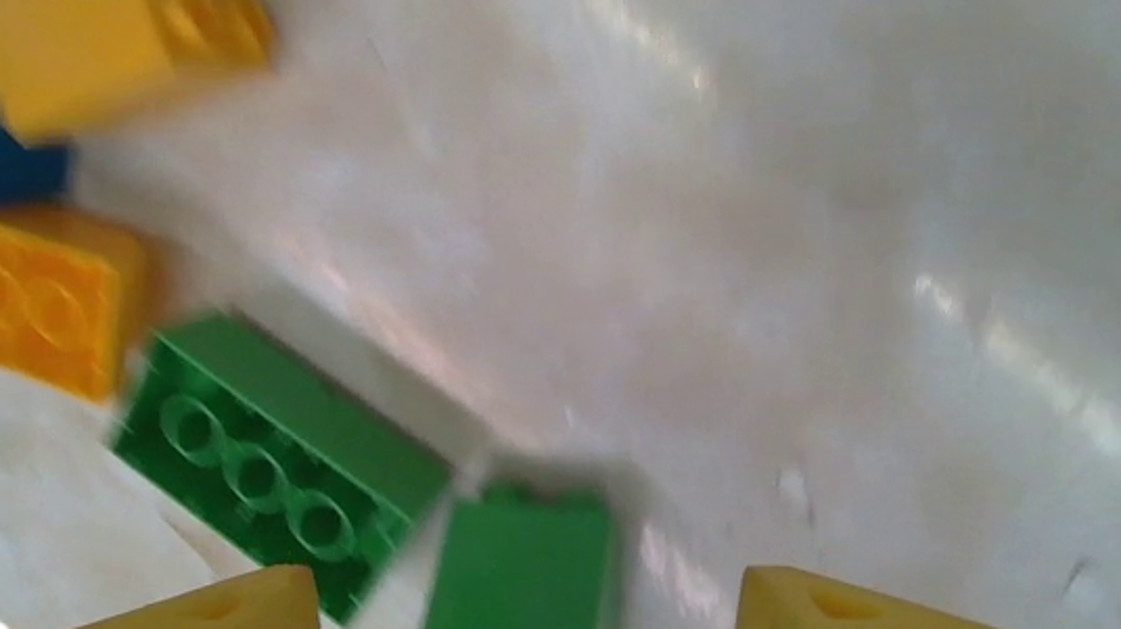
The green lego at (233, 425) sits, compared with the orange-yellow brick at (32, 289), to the right in the photo.
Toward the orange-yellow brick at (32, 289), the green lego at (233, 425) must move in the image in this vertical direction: up.
